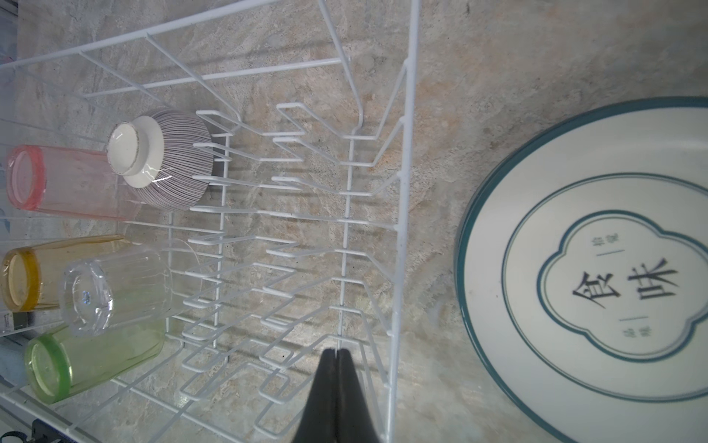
Question: What distance is there between pixel 233,232 and pixel 200,203? Report lengths in inches. Format: JSON
Answer: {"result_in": 2.5}

Question: Distance from camera to pixel 471,315: does it exceed 20 in? Format: JSON
Answer: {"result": false}

Question: Check: pixel 463,372 nearer than 5.4 in to camera? Format: JSON
Answer: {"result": false}

Question: whats closer to the camera pixel 200,203 or pixel 407,324
Format: JSON
Answer: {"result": "pixel 407,324"}

